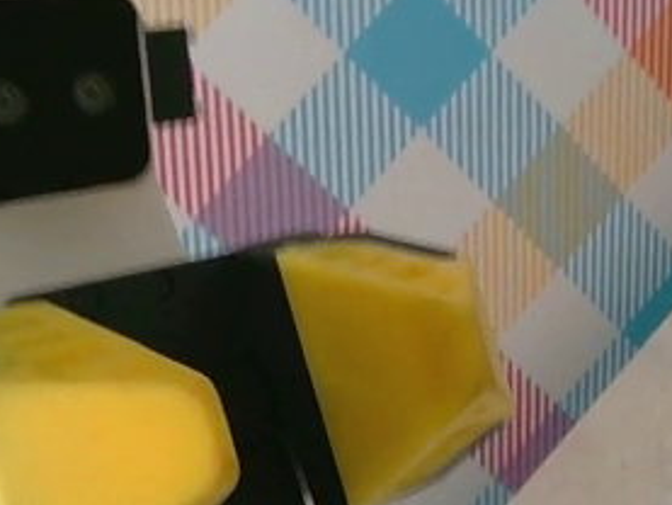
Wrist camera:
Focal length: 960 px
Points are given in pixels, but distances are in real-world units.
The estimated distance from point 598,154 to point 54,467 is 74.4 cm.
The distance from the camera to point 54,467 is 12.9 cm.
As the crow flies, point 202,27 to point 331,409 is 57.9 cm.
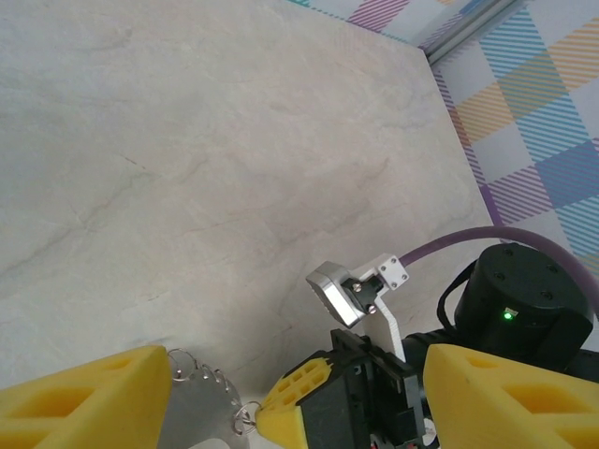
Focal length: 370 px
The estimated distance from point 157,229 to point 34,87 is 14.2 cm.
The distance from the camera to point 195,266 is 30.6 cm.
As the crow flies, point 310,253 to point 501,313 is 19.6 cm.
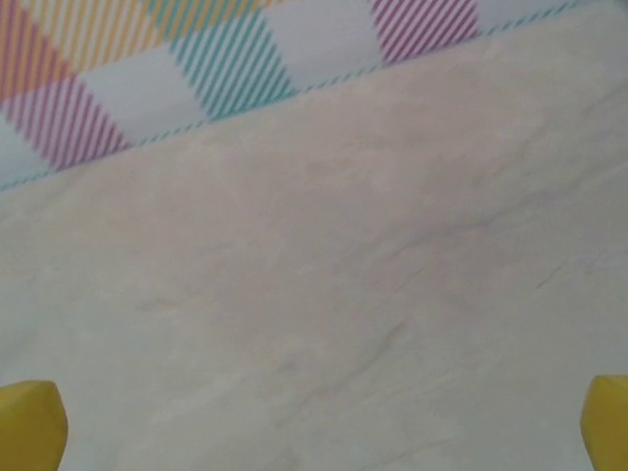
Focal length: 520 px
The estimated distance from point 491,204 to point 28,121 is 42.2 cm.
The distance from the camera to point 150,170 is 46.8 cm.
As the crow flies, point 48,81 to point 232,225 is 22.3 cm.
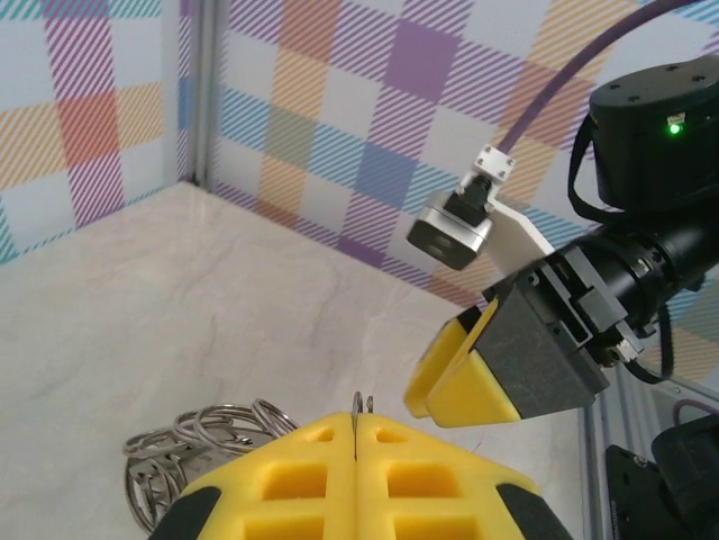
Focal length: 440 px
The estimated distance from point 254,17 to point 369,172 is 29.1 cm.
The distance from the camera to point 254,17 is 66.6 cm.
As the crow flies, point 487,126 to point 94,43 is 51.9 cm.
